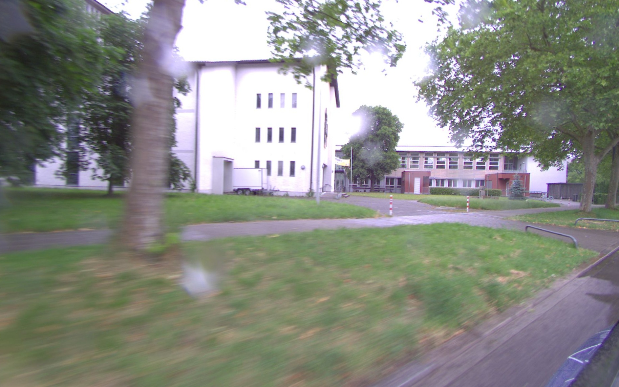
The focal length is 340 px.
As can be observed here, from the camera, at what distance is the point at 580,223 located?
1455 centimetres

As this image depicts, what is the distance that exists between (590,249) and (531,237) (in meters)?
1.23

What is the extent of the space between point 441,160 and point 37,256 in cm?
7685

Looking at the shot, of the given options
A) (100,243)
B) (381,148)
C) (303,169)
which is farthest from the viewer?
(381,148)

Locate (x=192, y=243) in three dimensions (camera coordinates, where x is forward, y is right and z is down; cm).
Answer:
(584, -202, 83)

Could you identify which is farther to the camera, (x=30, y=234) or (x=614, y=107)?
(x=614, y=107)

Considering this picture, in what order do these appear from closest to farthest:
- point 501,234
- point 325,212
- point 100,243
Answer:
point 100,243 < point 501,234 < point 325,212

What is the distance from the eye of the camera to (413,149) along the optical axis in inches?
2538

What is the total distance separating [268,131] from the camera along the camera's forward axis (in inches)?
1216

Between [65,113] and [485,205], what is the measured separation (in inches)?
931

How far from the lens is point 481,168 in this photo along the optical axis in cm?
6311

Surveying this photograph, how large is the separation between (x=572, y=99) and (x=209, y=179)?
23539mm

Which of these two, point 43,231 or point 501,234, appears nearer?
point 43,231

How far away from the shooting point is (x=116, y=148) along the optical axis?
1662 centimetres

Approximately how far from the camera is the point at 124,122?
1999cm

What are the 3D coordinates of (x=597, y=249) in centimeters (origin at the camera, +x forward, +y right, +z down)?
(862, 737, 138)

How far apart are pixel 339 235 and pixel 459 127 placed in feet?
71.7

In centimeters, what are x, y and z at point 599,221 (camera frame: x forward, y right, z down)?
(1635, 1407, 130)

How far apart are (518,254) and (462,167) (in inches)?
2437

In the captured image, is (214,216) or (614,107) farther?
(614,107)

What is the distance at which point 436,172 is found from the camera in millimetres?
64524

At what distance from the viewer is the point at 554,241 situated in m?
8.97

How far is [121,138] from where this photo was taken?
59.2 feet
